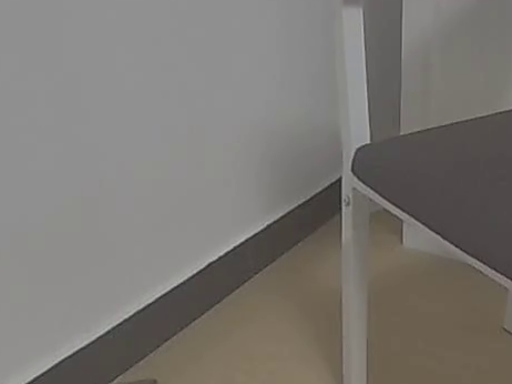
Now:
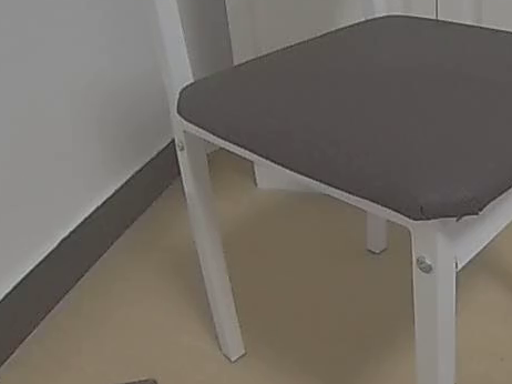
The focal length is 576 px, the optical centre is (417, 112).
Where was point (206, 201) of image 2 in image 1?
[360, 258]
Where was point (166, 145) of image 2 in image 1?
[323, 193]
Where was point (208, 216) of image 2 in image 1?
[360, 272]
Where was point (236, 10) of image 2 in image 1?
[411, 76]
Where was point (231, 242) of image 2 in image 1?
[370, 297]
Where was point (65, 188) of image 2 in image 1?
[222, 217]
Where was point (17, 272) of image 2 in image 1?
[162, 287]
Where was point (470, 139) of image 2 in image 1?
out of view
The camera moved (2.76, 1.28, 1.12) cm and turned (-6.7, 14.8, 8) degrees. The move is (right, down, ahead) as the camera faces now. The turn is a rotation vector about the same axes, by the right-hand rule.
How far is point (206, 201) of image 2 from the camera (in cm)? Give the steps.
Same point in image 1: (360, 258)
Lens distortion: too large to triangulate
Depth by eye ≈ 67.3 cm
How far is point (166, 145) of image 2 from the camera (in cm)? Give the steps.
Same point in image 1: (323, 193)
Lens distortion: too large to triangulate
Depth by eye ≈ 121.6 cm
